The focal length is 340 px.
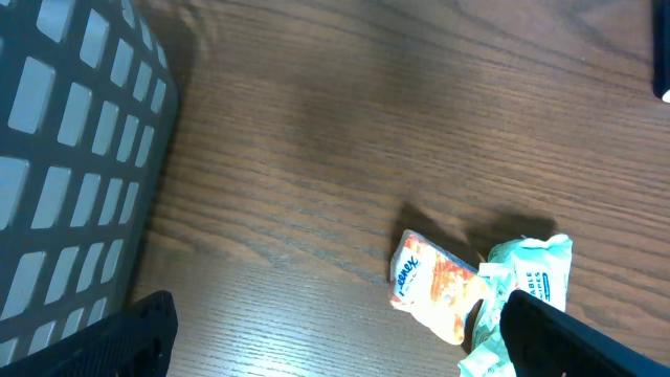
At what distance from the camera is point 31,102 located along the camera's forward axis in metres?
0.12

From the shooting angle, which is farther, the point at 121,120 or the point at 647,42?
the point at 647,42

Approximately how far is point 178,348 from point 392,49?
28.2 centimetres

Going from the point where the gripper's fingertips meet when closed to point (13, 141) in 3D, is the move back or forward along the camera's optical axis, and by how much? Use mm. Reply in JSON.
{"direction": "forward", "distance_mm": 22}

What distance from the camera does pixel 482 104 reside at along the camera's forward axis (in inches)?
10.67

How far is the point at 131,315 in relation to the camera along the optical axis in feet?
0.25

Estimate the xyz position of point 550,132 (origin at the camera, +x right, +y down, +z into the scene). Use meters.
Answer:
(0.170, -0.045, 0.270)

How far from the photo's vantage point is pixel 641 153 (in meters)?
0.27

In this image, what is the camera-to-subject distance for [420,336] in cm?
25.2

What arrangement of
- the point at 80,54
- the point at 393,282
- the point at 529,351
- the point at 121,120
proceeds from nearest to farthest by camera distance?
the point at 529,351 → the point at 80,54 → the point at 121,120 → the point at 393,282

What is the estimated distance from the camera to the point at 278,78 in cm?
27.0

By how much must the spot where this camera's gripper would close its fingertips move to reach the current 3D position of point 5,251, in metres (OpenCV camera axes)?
(-0.123, -0.010, 0.030)

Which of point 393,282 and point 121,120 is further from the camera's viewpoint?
point 393,282

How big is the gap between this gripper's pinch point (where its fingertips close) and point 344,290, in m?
0.17

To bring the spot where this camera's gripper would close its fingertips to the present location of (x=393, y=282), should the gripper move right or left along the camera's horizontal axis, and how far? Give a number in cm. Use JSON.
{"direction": "right", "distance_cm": 3.8}

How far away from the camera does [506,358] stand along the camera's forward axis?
0.22 m

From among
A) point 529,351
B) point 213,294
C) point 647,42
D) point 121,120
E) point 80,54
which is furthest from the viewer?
point 647,42

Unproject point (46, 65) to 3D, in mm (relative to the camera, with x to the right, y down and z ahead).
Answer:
(-108, -46, 125)

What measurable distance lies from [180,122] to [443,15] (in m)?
0.23

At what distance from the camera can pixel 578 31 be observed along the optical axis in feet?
0.92

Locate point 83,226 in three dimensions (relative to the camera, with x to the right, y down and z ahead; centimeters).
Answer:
(-12.9, 1.9, 17.1)

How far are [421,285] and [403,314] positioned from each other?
51mm

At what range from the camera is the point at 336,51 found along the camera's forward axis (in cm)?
27.3

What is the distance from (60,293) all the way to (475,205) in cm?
26.5

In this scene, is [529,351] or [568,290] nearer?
[529,351]

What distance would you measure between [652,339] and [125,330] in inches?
13.64

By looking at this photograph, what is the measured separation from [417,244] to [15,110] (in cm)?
20.6
